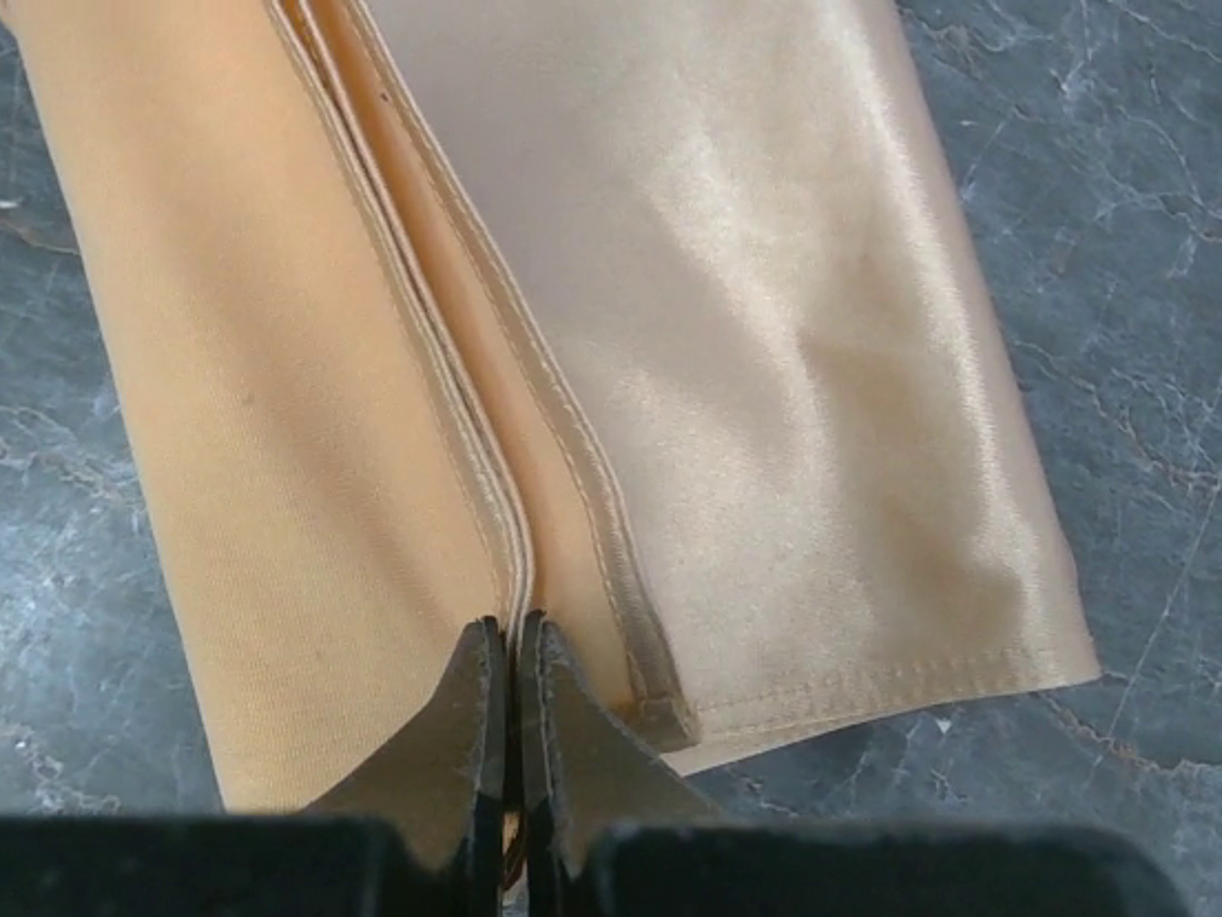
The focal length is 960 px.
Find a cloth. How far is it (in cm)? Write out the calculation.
Pixel: (594, 430)
Edges: (130, 435), (968, 244)
Span in the image = √((968 - 130)² + (435 - 244)²) = 859 px
True span ≈ 15.9 cm
Depth = focal length · true span / span in the image = 960 · 15.9 / 859 = 17.8 cm
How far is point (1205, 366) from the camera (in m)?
0.211
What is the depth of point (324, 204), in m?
0.156
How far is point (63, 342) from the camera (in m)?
0.174
